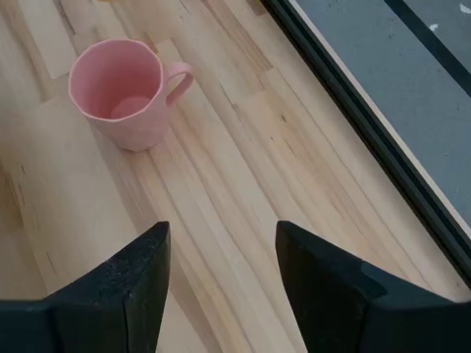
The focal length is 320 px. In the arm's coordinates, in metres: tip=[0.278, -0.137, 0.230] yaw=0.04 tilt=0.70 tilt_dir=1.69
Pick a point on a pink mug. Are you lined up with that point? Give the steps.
Pink mug: pixel (119, 78)
Where the gripper would land, going straight down: (218, 271)
Offset right in the picture ≈ -0.105 m
Offset up in the picture ≈ 0.198 m
Picture right, in the arm's axes = (cos(yaw), sin(yaw)) = (cos(0.04), sin(0.04)) = (0.999, 0.040)
Picture up, in the arm's axes = (-sin(yaw), cos(yaw)) = (-0.040, 0.999)
Move = offset right * picture right + offset up * picture up = -0.105 * (0.999, 0.040) + 0.198 * (-0.040, 0.999) = (-0.113, 0.194) m
Target = tip + move = (0.278, -0.137) + (-0.113, 0.194) = (0.165, 0.057) m
Distance to move = sqrt((-0.113)^2 + 0.194^2) = 0.225 m
Lined up (within 0.02 m)? 0.225 >= 0.02, so no
